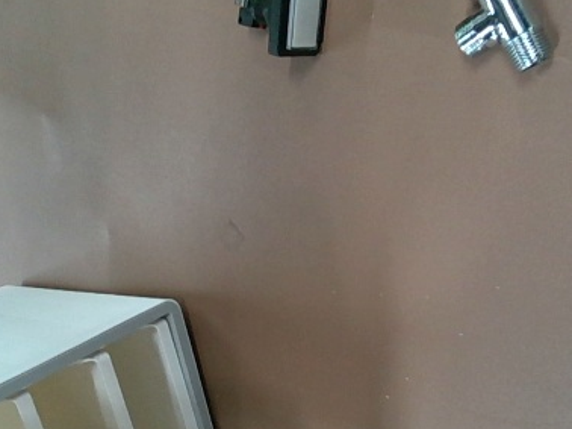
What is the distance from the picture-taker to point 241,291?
0.493 m

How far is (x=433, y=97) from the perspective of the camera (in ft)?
1.111

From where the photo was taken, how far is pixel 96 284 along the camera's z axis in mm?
647

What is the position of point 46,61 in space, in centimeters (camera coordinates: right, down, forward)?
(-23.5, -14.9, 59.7)

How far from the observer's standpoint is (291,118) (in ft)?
1.351

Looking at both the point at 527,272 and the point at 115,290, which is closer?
the point at 527,272

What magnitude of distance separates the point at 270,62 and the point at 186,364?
0.946 ft

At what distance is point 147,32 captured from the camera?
1.599 feet

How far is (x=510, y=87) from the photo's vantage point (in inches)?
12.16

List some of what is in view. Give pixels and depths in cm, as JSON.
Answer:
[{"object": "chrome fitting", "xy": [503, 23], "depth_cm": 28.7}, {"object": "drawer", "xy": [179, 405], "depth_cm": 54.9}]

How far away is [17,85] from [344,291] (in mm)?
441

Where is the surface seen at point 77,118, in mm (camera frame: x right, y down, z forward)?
(-202, -92, 585)

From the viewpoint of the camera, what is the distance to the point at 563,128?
29.6cm

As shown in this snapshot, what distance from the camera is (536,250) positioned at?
319mm

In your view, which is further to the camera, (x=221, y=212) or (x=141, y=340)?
(x=141, y=340)

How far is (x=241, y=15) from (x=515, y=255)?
233 mm

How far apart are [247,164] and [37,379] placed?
0.743 feet

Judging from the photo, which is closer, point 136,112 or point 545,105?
point 545,105
